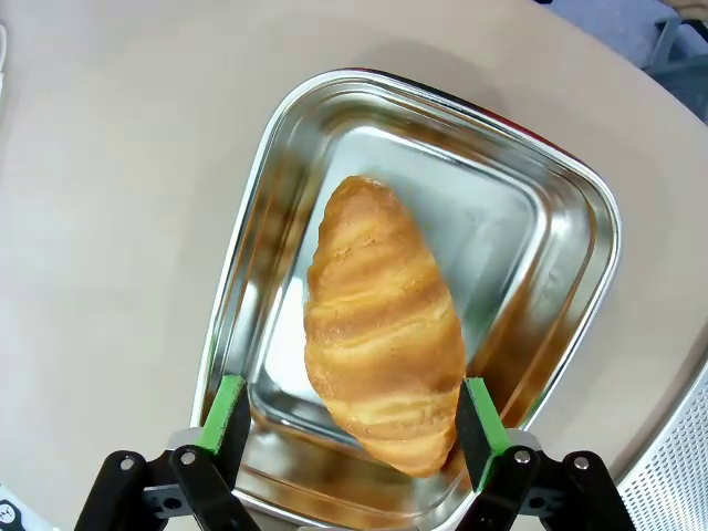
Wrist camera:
width across the bread ... 2.5 in
distance the shiny steel tray seen at x=553, y=221 to the bread seen at x=382, y=337 ... 3.6 in
